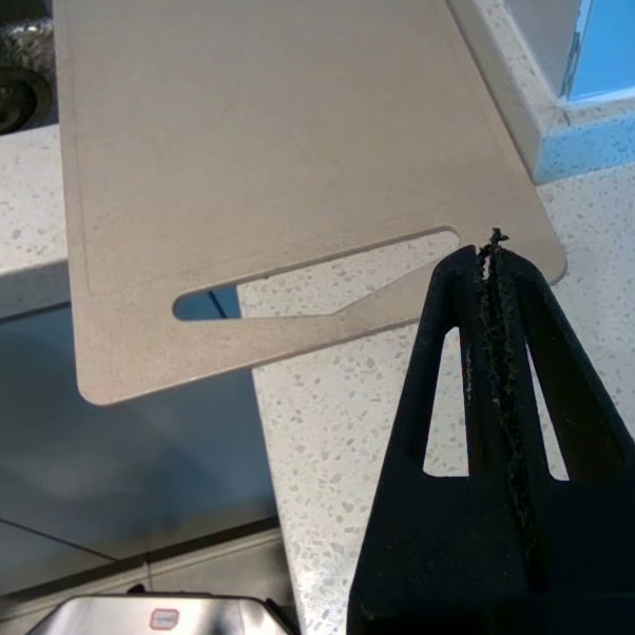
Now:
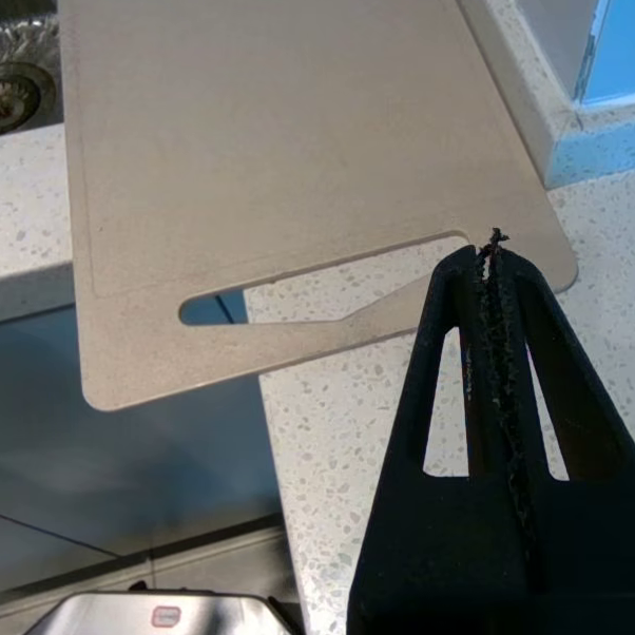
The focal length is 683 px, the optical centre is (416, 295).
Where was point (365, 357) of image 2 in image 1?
[357, 350]
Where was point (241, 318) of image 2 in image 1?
[234, 313]
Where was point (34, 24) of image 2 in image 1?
[30, 30]
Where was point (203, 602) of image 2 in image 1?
[201, 605]
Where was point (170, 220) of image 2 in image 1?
[164, 218]
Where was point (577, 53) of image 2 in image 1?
[563, 50]
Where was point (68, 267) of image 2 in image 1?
[63, 265]
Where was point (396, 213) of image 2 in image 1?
[387, 209]
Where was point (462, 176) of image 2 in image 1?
[452, 173]
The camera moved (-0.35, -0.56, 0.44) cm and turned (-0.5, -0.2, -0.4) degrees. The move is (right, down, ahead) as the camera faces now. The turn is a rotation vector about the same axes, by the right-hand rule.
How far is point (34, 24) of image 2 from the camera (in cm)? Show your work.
Same point in image 1: (30, 30)
Lens distortion: small
Without the rotation = (30, 30) rotated by (0.5, 0.2, 0.4) degrees = (34, 21)
Shift in y = 21 - 24 = -3 px, too small to triangulate
Depth by eye ≈ 79.2 cm
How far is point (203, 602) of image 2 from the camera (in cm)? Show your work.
Same point in image 1: (201, 605)
Lens distortion: small
Without the rotation = (201, 605) rotated by (0.5, 0.2, 0.4) degrees = (202, 596)
Shift in y = 596 - 602 = -6 px, too small to triangulate
Depth by eye ≈ 87.0 cm
